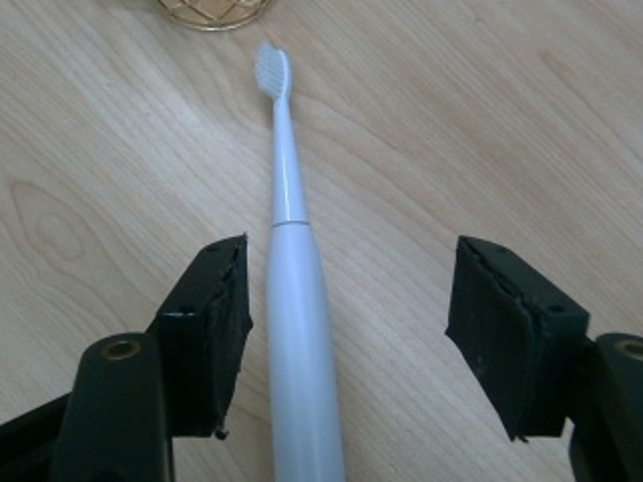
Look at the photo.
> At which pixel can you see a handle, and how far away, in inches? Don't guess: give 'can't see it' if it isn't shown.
(300, 322), 6.4in
